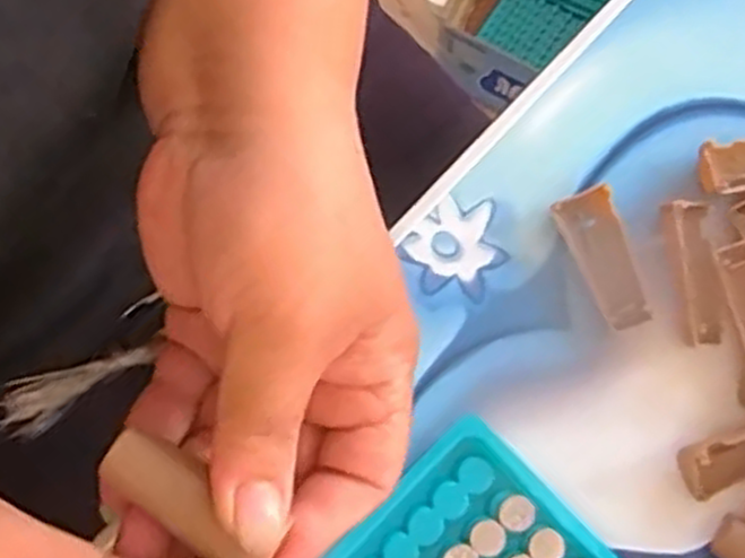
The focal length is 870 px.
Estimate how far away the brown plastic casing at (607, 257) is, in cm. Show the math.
Endpoints: (576, 193), (632, 326)
True span: about 5.0 cm
Span in pixels = sqrt((632 - 576)^2 + (326 - 193)^2) = 144 px
Depth = focal length * true span / span in pixels = 870 * 5.0 / 144 = 30.2 cm
